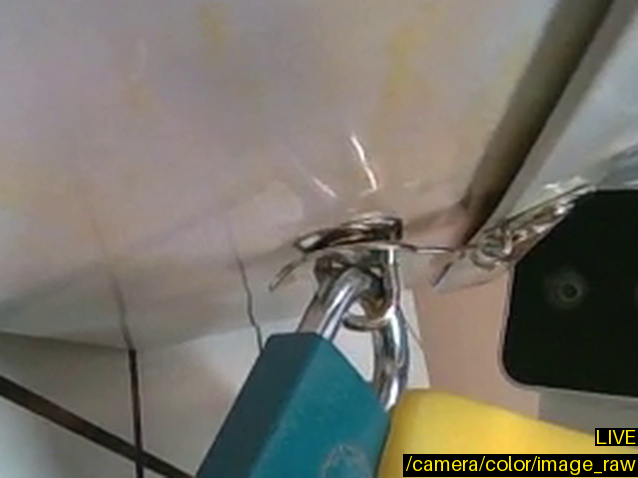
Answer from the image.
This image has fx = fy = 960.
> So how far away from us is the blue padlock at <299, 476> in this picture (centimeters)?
9.6
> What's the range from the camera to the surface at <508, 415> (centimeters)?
11.4
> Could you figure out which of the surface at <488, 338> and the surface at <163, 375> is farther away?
surface at <488, 338>
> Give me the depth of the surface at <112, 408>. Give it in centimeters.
20.5
